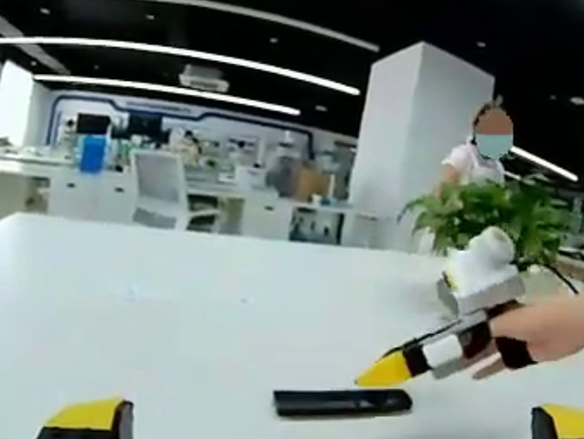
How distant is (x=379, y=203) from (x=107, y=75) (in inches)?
153.99

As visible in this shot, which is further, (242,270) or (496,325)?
(242,270)

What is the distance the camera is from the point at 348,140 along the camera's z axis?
445.4 cm

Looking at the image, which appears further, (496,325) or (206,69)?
(206,69)

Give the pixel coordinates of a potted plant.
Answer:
(489, 222)

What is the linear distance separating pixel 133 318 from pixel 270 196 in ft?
7.62

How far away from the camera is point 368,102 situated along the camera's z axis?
347.3 centimetres

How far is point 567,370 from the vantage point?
1.413 feet

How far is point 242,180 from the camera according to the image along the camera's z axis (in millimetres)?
3330

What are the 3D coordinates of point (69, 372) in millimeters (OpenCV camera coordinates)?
(-238, 156, 308)

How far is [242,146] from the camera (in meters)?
4.46

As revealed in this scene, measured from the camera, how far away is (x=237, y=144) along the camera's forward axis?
14.616 feet

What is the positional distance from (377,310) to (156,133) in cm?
433.8

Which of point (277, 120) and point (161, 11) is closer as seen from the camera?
point (161, 11)

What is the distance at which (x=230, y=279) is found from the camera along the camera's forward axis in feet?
2.36

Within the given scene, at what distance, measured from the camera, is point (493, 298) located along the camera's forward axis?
297 mm

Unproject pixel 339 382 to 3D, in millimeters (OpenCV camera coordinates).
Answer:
(52, 191, 395)

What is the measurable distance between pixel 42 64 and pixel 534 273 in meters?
5.82
